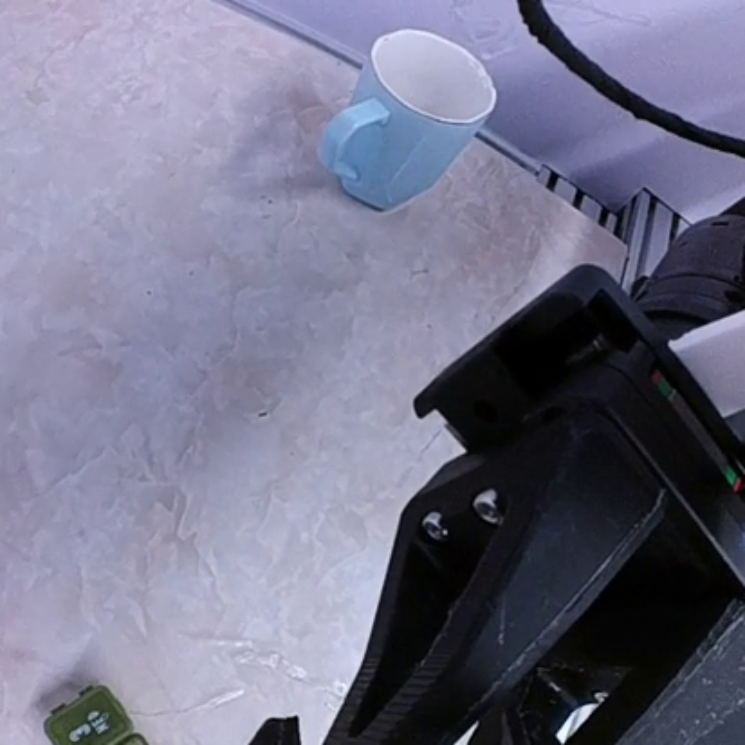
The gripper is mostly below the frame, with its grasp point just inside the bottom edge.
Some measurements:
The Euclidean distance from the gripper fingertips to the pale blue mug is 0.34 meters.
